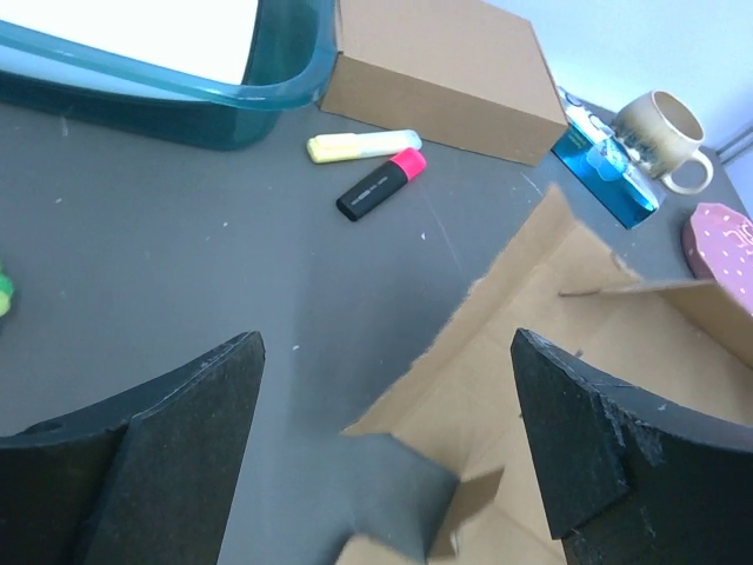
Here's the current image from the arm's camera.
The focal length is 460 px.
For a grab at the centre of this view, which way would the grab be too far relative to the glazed beige mug, right or left?
[a] right [b] left
Answer: [b]
When the glazed beige mug is dragged toward the photo's centre, which side of it leads, left or right?
[a] right [b] left
Answer: [b]
